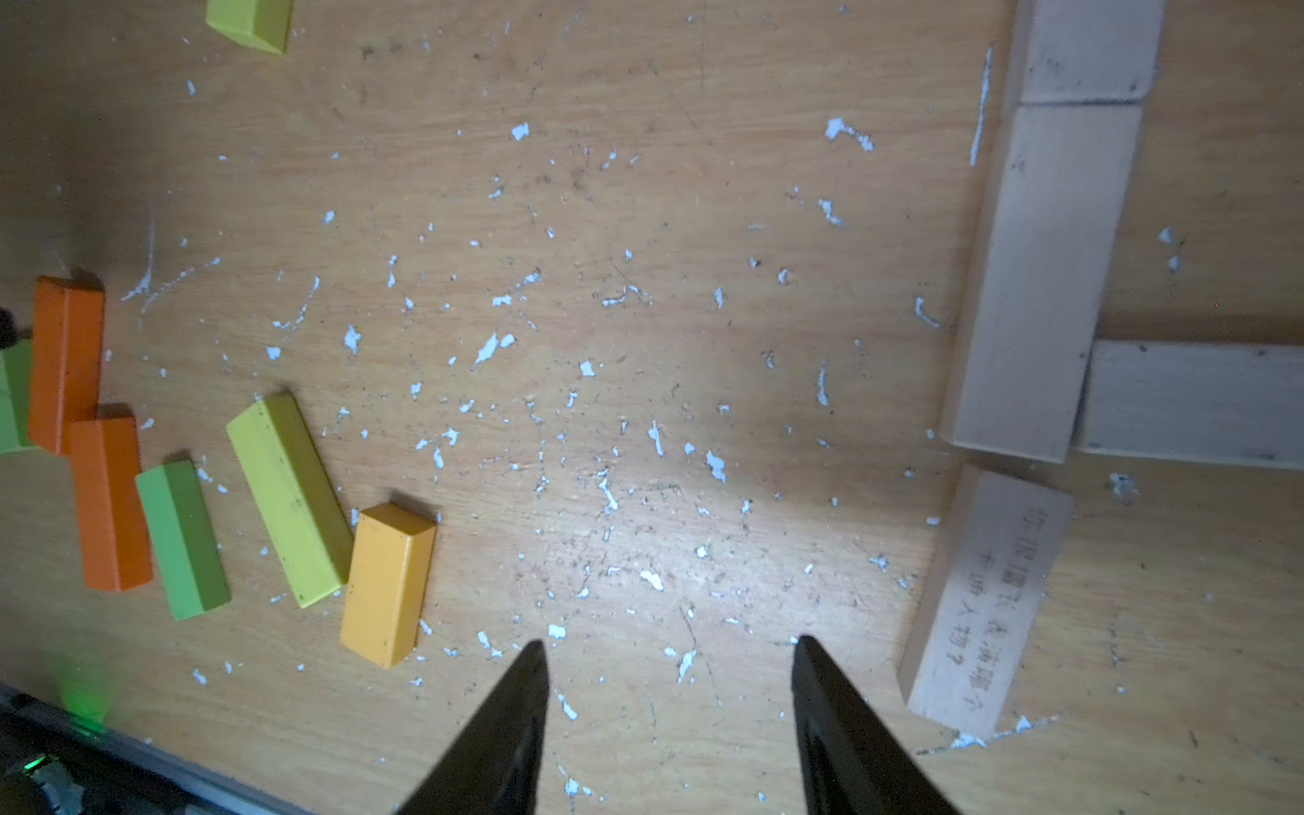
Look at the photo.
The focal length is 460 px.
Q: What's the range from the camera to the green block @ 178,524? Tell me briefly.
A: About 0.232 m from the camera.
